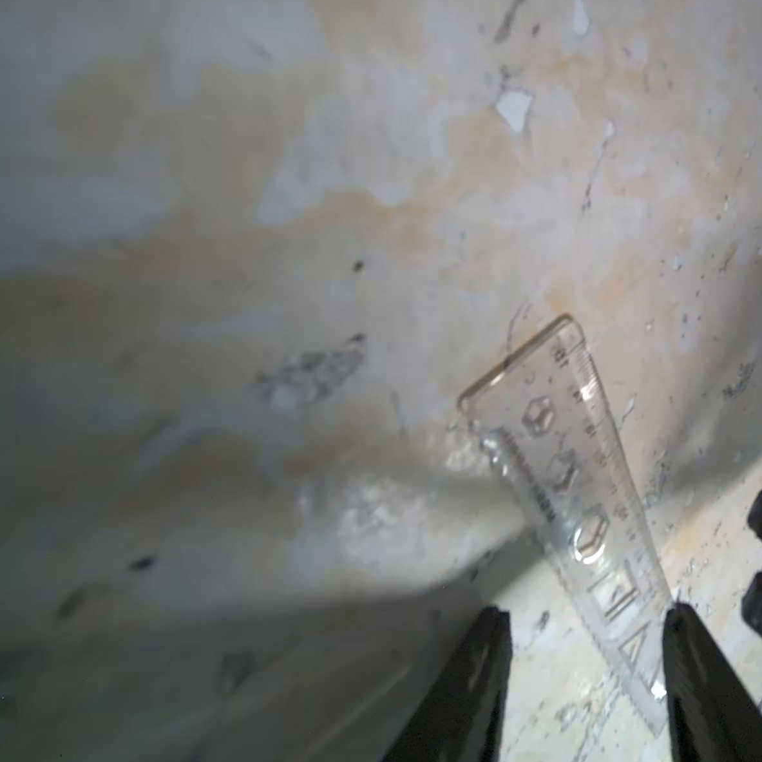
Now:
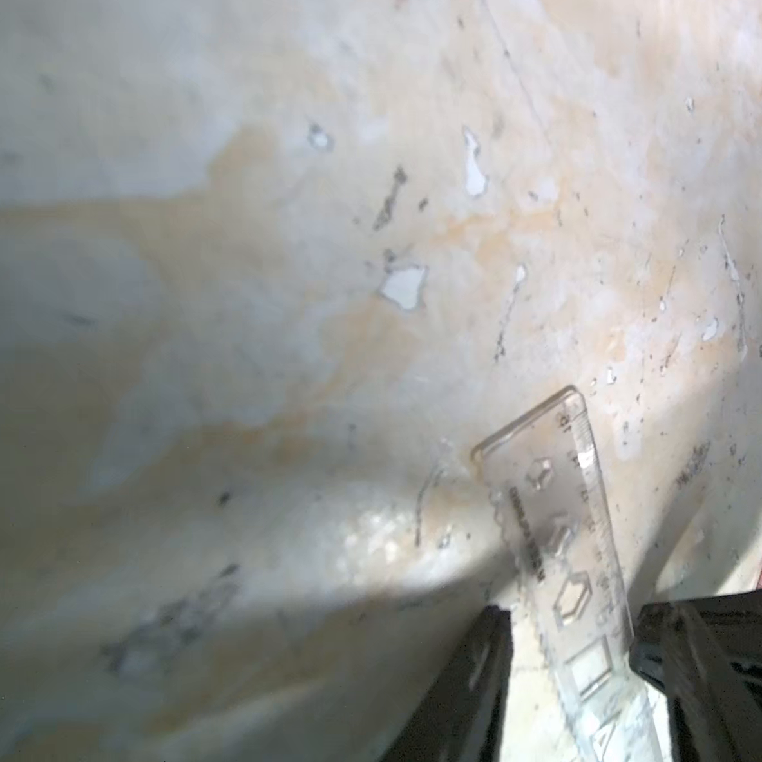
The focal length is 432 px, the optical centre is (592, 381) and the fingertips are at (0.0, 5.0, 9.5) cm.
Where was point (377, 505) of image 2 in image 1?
[476, 320]
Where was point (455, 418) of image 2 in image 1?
[546, 257]
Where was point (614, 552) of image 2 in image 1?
[664, 443]
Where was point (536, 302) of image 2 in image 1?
[621, 163]
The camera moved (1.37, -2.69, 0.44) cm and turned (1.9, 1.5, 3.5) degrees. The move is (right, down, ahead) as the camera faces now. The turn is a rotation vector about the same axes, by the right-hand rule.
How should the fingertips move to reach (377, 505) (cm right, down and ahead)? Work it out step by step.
Match in image 1: (476, 320)
Lens distortion: small
With the camera's turn undone = (476, 320) rotated by (-1.9, -1.5, -3.5) degrees = (461, 342)
Shift in y = 342 - 505 = -163 px
Pixels from centre = 342 - 381 = -39 px
Depth = (focal length · move down - pixels from centre · move ahead) / shift = (432 · (-2.69) - (-39) · 0.44) / (-163) = (-1162.08 - (-17.16)) / (-163) = -1144.92 / (-163) = 7.0 cm
Right of the camera = (x - centre x) · depth / focal length = (377 - 592) · 7.0 / 432 = -3.5 cm
Down from the camera = (y - centre y) · depth / focal length = (505 - 381) · 7.0 / 432 = 2.0 cm
From the fingertips = (right, down, depth) - fingertips = (-3.5, 2.0, 7.0) - (0.0, 5.0, 9.5) = (-3.5, -3.0, -2.5) cm
Between the fingers? no
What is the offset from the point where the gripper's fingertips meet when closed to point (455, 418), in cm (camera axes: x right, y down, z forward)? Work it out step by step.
Match in image 1: (546, 257)
Lens distortion: small, but non-square pixels can throw off triangulation
Depth ≈ 8.4 cm
Right of the camera = (x - centre x) · depth / focal length = (455 - 592) · 8.4 / 432 = -2.7 cm
Down from the camera = (y - centre y) · depth / focal length = (418 - 381) · 8.4 / 432 = 0.7 cm
From the fingertips = (right, down, depth) - fingertips = (-2.7, 0.7, 8.4) - (0.0, 5.0, 9.5) = (-2.7, -4.3, -1.1) cm
Between the fingers? no
